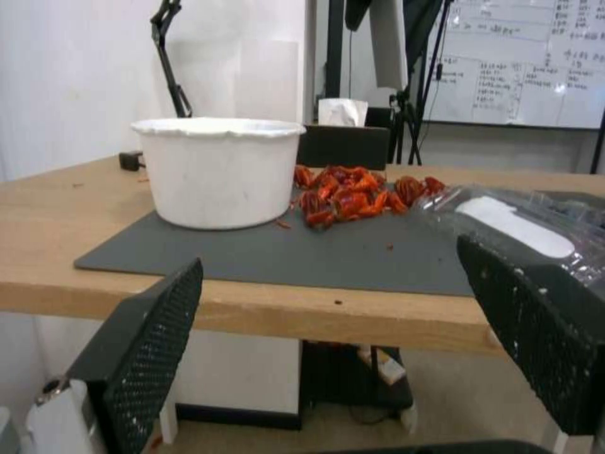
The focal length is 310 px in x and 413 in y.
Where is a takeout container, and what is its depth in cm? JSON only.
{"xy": [219, 172], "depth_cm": 34.5}
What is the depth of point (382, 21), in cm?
136.6
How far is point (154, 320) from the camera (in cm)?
8.3
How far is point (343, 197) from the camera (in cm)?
41.1
